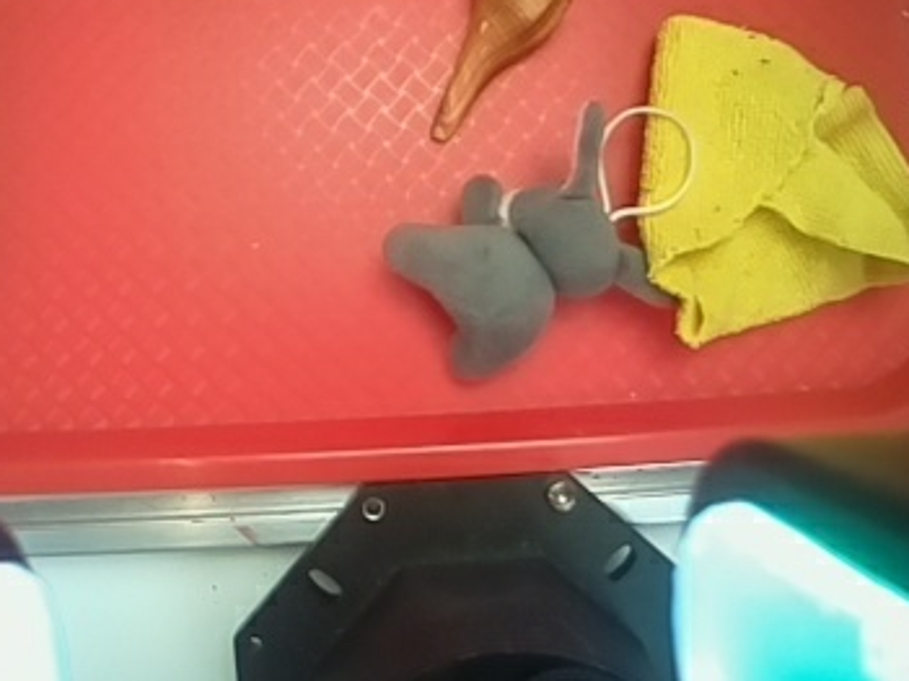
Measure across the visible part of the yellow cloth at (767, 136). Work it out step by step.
True size ~ 9.4 cm
Endpoints: (734, 26), (818, 303)
Apparent size = sqrt((818 - 734)**2 + (303 - 26)**2) = 289 px
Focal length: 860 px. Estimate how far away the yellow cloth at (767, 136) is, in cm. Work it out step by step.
Distance from the camera = focal length * true size / apparent size = 860 * 9.4 / 289 = 28.0 cm
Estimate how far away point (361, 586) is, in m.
0.264
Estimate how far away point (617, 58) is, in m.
0.292
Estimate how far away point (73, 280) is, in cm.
29.6
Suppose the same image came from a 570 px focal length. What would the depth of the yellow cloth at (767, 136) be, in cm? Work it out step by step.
Distance from the camera = focal length * true size / apparent size = 570 * 9.4 / 289 = 18.5 cm
